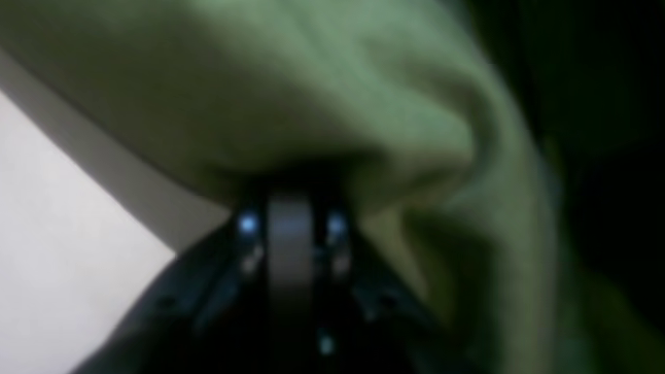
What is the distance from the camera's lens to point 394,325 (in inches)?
3.11

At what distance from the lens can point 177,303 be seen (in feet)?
0.266

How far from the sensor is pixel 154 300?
0.082 m

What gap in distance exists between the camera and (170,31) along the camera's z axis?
100 millimetres

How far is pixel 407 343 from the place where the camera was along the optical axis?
0.245 ft

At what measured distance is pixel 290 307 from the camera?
0.308 ft

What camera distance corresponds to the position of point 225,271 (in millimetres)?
91

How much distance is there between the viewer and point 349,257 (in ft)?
0.314

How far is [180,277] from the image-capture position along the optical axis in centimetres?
8.8
